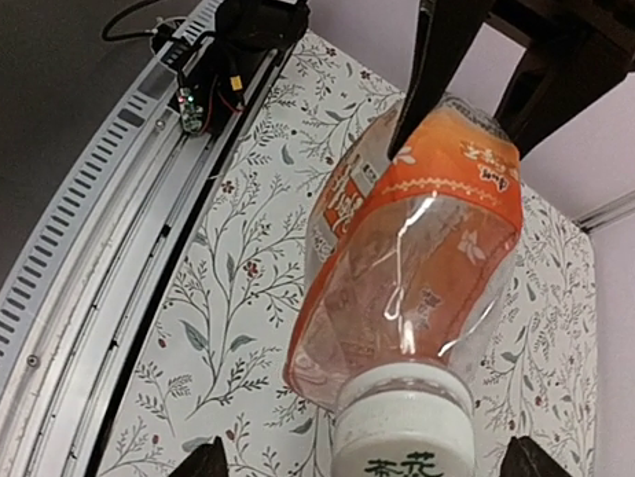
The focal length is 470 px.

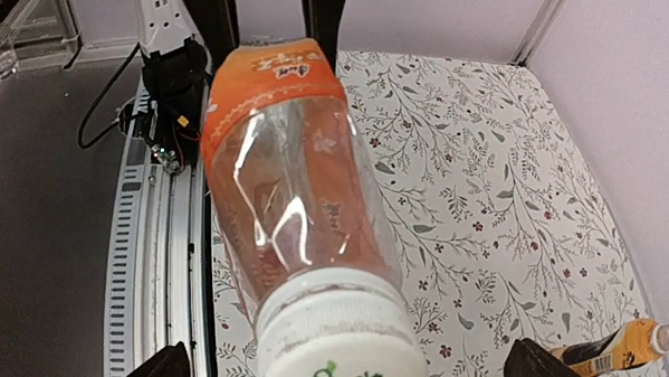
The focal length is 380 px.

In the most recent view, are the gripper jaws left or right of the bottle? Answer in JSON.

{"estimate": "left"}

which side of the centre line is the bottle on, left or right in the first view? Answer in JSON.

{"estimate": "right"}

